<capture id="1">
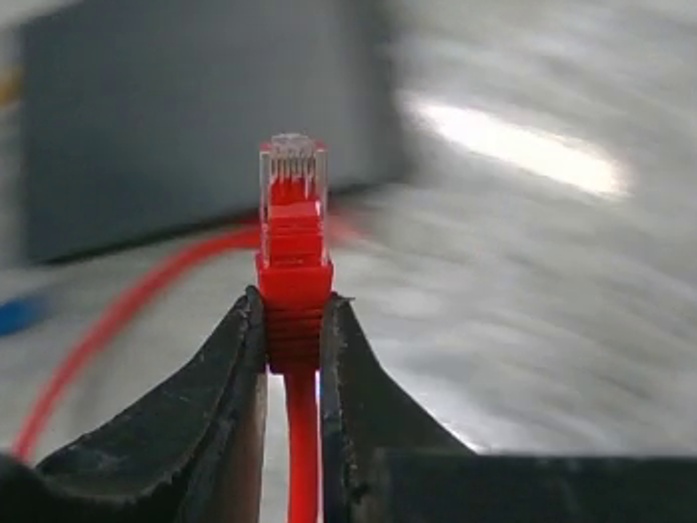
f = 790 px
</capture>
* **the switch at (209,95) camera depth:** 25.3 cm
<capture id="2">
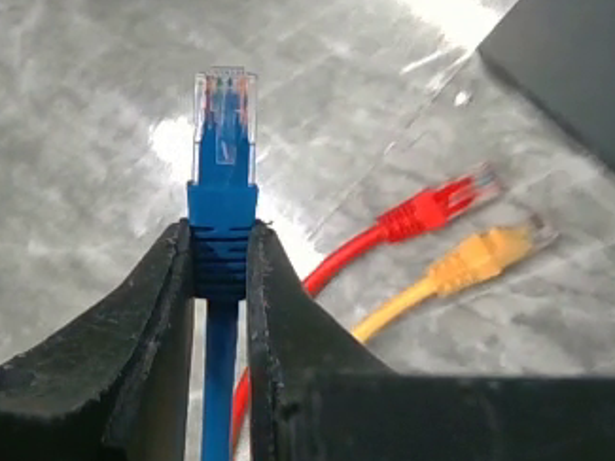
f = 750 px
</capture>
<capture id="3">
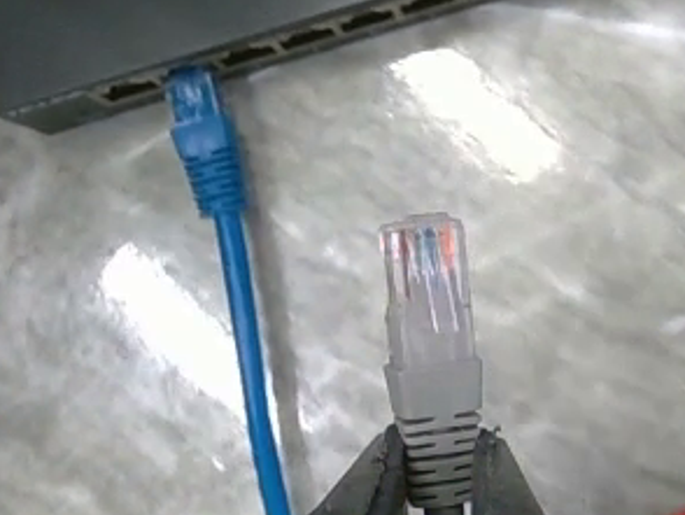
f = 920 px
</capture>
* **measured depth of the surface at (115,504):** 23.9 cm
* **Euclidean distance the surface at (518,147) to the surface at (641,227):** 3.6 cm
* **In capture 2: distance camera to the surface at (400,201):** 27.0 cm
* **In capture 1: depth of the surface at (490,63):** 24.1 cm
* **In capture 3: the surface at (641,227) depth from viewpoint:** 21.8 cm
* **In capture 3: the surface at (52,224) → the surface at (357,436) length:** 9.4 cm
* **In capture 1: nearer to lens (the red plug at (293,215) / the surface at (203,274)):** the red plug at (293,215)
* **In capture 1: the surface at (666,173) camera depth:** 21.9 cm
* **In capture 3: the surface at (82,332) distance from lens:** 24.3 cm
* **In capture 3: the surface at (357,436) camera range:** 22.8 cm
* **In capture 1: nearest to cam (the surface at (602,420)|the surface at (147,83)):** the surface at (602,420)
